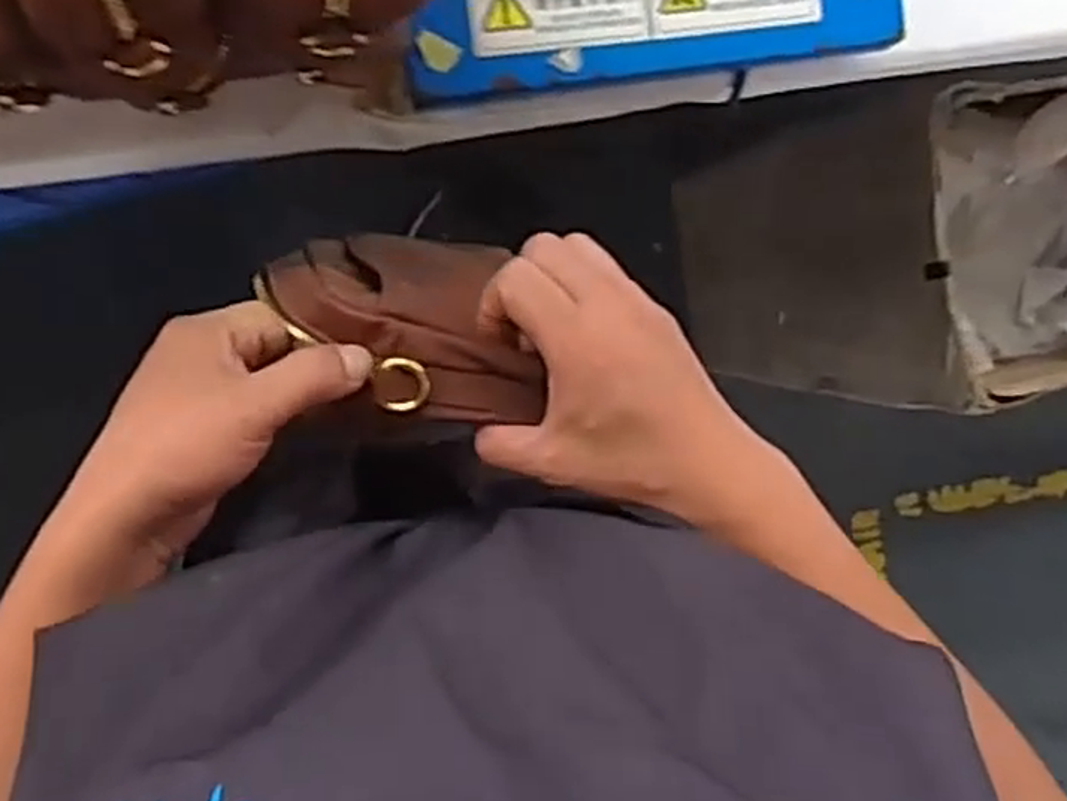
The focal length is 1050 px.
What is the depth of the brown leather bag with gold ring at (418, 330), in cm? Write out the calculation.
Edges: (254, 279), (542, 418)
Actual size ≈ 14.0 cm
Size in the image = sqrt((542 - 254)^2 + (418 - 279)^2) = 320 px
Depth = focal length * actual size / size in the image = 1050 * 14.0 / 320 = 45.9 cm
